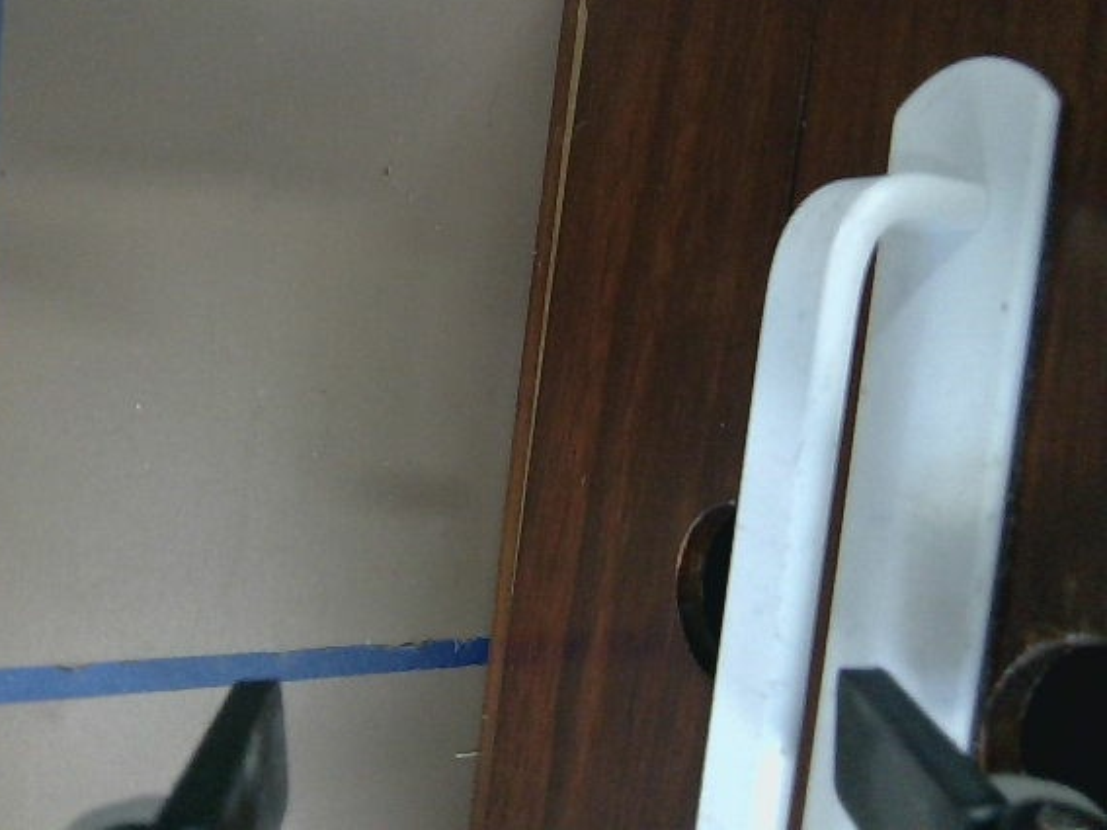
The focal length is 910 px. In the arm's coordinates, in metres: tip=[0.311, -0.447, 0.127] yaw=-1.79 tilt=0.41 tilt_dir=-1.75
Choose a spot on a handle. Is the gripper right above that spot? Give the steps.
Handle: at (953, 219)
Going straight down, the gripper lands at: (357, 519)
Gap right in the image ≈ 0.054 m
Gap up in the image ≈ 0.081 m
Image right, in the arm's axes = (cos(yaw), sin(yaw)) = (cos(-1.79), sin(-1.79)) = (-0.217, -0.976)
Image up, in the arm's axes = (-sin(yaw), cos(yaw)) = (0.976, -0.217)
Move = gap right · image right + gap up · image up = 0.054 · (-0.217, -0.976) + 0.081 · (0.976, -0.217) = (0.067, -0.070) m
Target = tip + move = (0.311, -0.447) + (0.067, -0.070) = (0.378, -0.517) m
Length of the move = √(0.067² + (-0.070)²) = 0.097 m
Lined up (within 0.02 m)? 0.097 ≥ 0.02, so no
